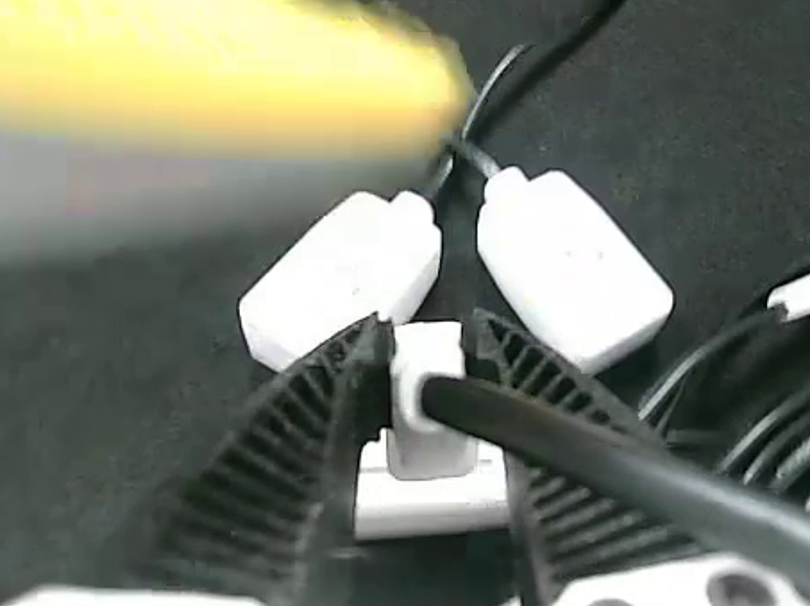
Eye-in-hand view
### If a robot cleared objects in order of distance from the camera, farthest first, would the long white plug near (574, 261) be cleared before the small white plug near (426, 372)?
Yes

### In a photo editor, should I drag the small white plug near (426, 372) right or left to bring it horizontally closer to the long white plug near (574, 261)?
Right

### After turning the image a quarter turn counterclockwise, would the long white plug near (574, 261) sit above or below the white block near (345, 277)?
Above

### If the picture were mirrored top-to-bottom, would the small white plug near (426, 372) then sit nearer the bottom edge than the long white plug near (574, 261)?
No

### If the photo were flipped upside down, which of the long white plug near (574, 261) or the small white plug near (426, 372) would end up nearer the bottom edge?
The long white plug

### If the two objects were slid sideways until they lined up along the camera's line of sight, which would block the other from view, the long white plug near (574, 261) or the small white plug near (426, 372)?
The small white plug

